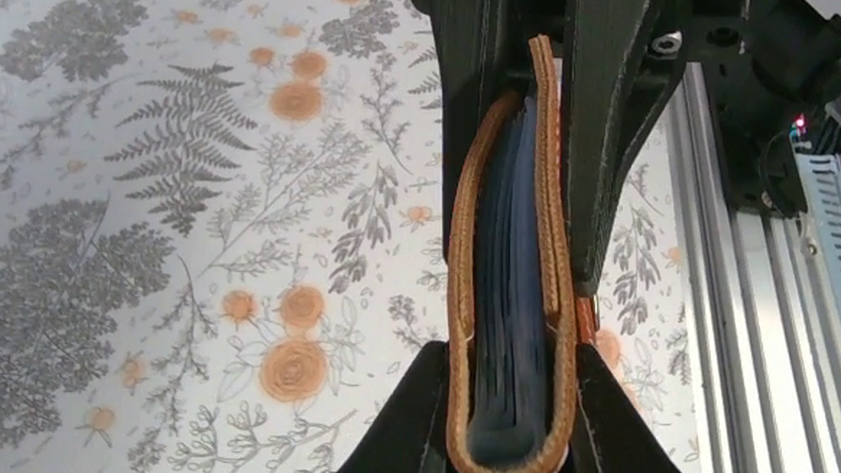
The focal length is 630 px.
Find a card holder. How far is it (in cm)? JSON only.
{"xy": [510, 421], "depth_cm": 6.8}
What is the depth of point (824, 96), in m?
0.48
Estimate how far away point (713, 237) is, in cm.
50.3
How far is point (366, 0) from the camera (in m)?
0.59
